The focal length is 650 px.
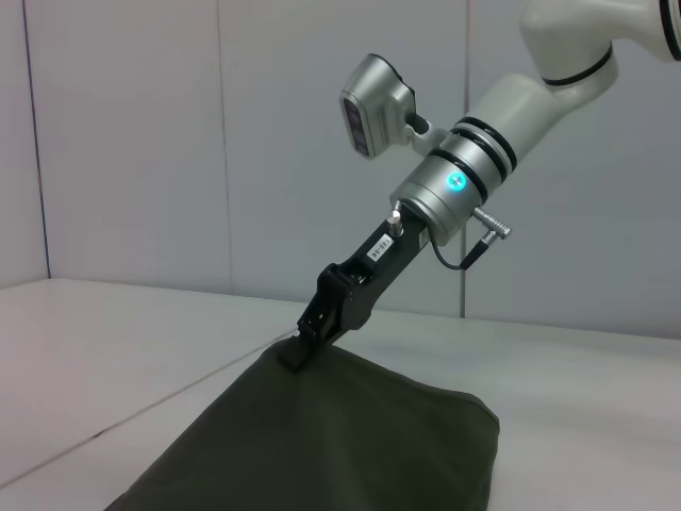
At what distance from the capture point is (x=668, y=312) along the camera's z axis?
77.7 cm

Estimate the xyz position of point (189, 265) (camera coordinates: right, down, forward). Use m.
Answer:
(-0.232, 0.009, 1.055)

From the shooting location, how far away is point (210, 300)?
0.988 metres

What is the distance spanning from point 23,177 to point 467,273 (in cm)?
75.4

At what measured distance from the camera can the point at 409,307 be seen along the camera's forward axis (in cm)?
91.6

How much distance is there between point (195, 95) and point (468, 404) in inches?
26.33

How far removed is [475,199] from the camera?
50.9cm

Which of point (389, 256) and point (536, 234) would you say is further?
point (536, 234)

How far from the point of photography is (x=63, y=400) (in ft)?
1.998

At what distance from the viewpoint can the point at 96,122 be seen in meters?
1.070

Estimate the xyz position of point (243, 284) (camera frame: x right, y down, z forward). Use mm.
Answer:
(-142, 40, 1023)

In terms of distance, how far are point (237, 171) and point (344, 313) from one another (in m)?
0.532

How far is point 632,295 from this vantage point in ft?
2.587

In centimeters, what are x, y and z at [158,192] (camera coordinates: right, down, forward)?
(-28.3, -11.0, 105.2)

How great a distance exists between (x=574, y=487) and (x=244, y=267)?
26.00 inches

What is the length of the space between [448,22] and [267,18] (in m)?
0.260

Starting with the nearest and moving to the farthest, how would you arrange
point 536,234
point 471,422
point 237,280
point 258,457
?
point 258,457 < point 471,422 < point 536,234 < point 237,280

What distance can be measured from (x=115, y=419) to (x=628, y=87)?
651 mm

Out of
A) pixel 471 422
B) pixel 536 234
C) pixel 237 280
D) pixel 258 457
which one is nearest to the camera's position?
pixel 258 457

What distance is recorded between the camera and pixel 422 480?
44.7 centimetres

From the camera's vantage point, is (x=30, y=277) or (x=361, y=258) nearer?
(x=361, y=258)

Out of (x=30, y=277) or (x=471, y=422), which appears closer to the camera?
(x=471, y=422)

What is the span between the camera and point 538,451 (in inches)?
19.70
